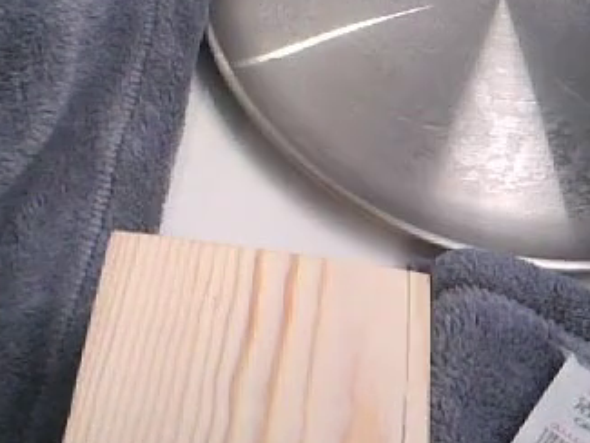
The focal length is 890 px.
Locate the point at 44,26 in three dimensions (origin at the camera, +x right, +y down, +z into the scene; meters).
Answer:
(-0.084, -0.065, 0.294)

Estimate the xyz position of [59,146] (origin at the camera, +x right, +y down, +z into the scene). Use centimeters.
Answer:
(-8.1, -2.6, 30.6)

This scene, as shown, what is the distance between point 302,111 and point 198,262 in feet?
0.414

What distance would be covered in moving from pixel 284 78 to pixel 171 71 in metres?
0.044

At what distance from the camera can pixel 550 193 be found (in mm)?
335

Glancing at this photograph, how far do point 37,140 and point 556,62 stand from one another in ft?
0.682

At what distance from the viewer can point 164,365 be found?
8.13 inches

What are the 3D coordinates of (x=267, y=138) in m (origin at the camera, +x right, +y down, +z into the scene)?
(-0.010, -0.029, 0.314)

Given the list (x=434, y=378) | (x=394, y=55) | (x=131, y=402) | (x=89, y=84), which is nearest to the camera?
(x=131, y=402)

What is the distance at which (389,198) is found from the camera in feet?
1.038

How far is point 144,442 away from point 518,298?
0.125m

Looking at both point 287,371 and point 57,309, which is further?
point 57,309

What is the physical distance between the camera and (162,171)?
306 millimetres

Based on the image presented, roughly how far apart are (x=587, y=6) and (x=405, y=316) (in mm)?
220

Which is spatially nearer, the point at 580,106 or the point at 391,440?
the point at 391,440

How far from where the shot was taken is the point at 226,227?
31.3 cm

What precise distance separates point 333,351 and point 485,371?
0.212ft

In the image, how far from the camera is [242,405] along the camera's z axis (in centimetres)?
20.5

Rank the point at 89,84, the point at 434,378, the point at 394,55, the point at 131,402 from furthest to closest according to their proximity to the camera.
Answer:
the point at 394,55 → the point at 89,84 → the point at 434,378 → the point at 131,402

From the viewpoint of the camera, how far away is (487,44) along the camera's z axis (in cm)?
36.2

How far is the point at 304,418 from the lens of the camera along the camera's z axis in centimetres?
20.5

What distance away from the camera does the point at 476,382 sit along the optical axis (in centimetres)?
25.7

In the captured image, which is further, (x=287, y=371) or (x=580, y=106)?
(x=580, y=106)
